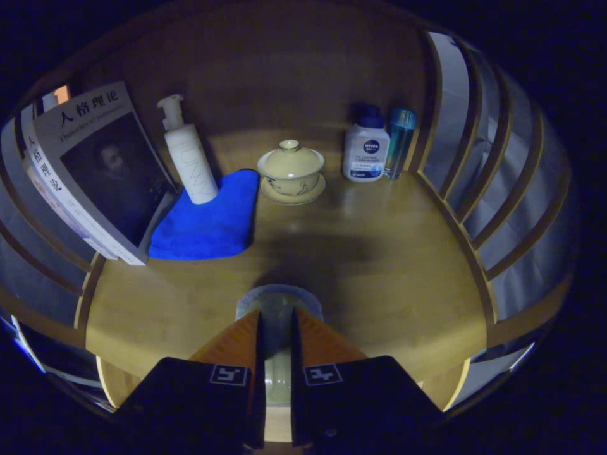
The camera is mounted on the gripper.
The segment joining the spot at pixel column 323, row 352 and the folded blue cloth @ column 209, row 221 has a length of 21.4 centimetres.
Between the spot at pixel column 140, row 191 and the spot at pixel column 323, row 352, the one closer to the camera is the spot at pixel column 323, row 352.
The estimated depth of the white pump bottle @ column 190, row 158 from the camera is 22.2 centimetres.
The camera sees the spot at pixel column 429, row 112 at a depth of 21.3 centimetres.
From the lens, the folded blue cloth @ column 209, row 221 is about 23.6 centimetres away.
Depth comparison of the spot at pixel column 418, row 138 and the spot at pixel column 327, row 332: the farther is the spot at pixel column 418, row 138.
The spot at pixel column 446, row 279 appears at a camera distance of 19.1 centimetres.
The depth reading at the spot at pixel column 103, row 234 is 15.1 centimetres.
